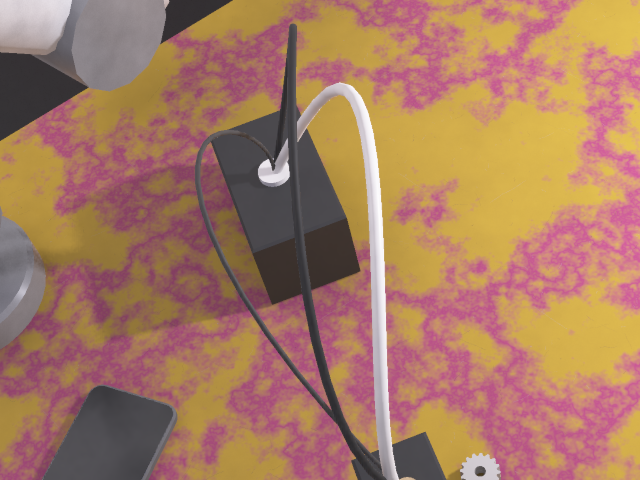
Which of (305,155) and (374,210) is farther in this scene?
(305,155)

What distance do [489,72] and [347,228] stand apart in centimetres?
24.4

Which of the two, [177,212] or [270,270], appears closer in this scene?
[270,270]

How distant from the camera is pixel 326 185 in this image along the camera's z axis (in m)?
0.900

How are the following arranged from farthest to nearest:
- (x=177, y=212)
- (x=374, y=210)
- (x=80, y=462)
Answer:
(x=177, y=212), (x=80, y=462), (x=374, y=210)

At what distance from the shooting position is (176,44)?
1131 millimetres

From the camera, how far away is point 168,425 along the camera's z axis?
883 mm

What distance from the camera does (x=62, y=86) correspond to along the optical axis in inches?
97.30

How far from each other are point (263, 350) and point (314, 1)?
0.388 meters

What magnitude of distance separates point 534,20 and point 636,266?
282 millimetres

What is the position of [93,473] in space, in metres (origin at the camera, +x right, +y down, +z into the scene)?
(-0.170, 0.175, 0.871)

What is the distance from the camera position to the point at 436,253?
941mm

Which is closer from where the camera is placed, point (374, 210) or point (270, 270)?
point (374, 210)

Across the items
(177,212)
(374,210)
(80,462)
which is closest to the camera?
(374,210)

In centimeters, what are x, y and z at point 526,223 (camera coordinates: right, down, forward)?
(16.7, -1.3, 94.3)

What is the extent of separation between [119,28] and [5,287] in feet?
0.764

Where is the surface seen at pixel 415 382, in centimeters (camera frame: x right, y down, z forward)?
(7.2, 10.8, 87.8)

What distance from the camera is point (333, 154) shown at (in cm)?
101.8

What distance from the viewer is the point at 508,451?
0.834 metres

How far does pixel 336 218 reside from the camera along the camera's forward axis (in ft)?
2.888

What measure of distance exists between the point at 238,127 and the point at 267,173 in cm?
6.2

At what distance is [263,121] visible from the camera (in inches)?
37.35

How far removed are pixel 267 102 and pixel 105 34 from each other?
17.7 cm
